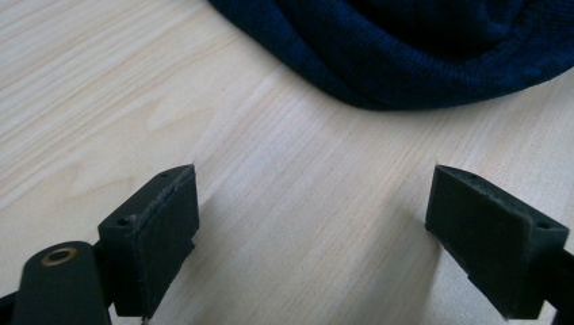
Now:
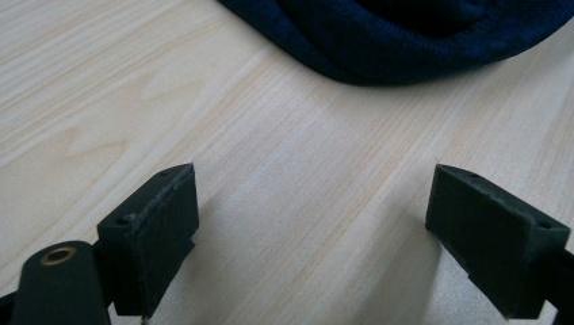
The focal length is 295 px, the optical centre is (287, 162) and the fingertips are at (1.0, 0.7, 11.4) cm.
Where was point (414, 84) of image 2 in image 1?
[437, 110]
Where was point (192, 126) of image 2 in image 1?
[203, 159]
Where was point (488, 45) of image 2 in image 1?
[521, 73]
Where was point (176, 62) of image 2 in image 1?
[183, 87]
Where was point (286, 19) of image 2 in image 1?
[301, 41]
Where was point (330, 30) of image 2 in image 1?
[350, 54]
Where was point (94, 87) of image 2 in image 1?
[96, 116]
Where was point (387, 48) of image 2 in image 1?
[413, 75]
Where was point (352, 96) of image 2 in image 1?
[372, 123]
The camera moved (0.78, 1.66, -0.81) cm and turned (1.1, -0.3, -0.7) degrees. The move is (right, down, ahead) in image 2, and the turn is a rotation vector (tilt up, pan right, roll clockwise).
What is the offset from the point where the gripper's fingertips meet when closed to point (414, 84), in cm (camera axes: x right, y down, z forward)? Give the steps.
Same point in image 1: (437, 110)
Lens distortion: small
With the camera's turn undone = (437, 110) rotated by (-1.1, 0.3, 0.7) degrees = (439, 118)
Parallax in y = 118 - 84 = 34 px
Pixels from centre = 118 - 162 = -44 px
Depth = (focal length · move down - pixels from centre · move ahead) / parallax = (295 · 1.66 - (-44) · (-0.81)) / 34 = (489.7 - 35.64) / 34 = 454.06 / 34 = 13.4 cm
Right of the camera = (x - centre x) · depth / focal length = (414 - 287) · 13.4 / 295 = 5.8 cm
Down from the camera = (y - centre y) · depth / focal length = (84 - 162) · 13.4 / 295 = -3.5 cm
Offset = (right, down, depth) - fingertips = (5.8, -3.5, 13.4) - (1.0, 0.7, 11.4) = (4.8, -4.2, 2.0) cm
Between the fingers? no
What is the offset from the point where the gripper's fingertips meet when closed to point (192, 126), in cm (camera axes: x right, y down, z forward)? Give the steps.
Same point in image 1: (203, 159)
Lens distortion: small
With the camera's turn undone = (203, 159) rotated by (-1.1, 0.3, 0.7) degrees = (205, 164)
Parallax in y = 164 - 126 = 38 px
Pixels from centre = 164 - 162 = 2 px
Depth = (focal length · move down - pixels from centre · move ahead) / parallax = (295 · 1.66 - 2 · (-0.81)) / 38 = (489.7 - (-1.62)) / 38 = 491.32 / 38 = 12.9 cm
Right of the camera = (x - centre x) · depth / focal length = (192 - 287) · 12.9 / 295 = -4.2 cm
Down from the camera = (y - centre y) · depth / focal length = (126 - 162) · 12.9 / 295 = -1.6 cm
Offset = (right, down, depth) - fingertips = (-4.2, -1.6, 12.9) - (1.0, 0.7, 11.4) = (-5.2, -2.3, 1.5) cm
Between the fingers? no
